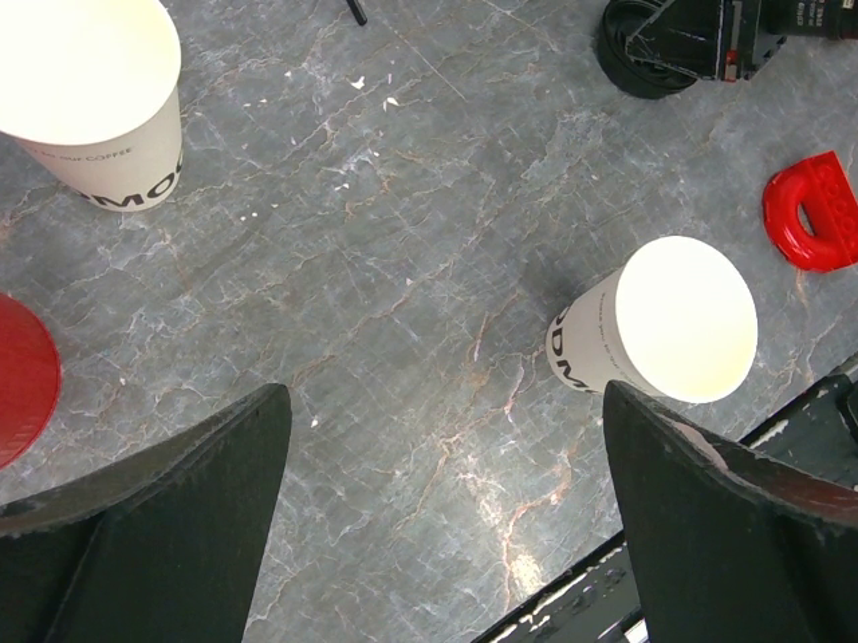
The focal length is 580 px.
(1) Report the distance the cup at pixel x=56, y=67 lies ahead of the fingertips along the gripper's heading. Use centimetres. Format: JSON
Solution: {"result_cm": 15.0}
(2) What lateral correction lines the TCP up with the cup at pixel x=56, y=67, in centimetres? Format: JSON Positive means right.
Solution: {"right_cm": -15.8}
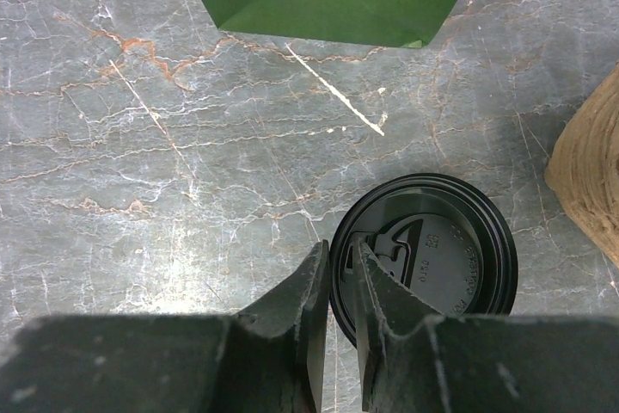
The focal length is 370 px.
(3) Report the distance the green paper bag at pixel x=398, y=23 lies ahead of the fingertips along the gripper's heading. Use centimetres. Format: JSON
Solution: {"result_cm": 9.5}
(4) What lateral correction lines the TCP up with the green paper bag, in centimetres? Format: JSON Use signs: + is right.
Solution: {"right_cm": 2.7}
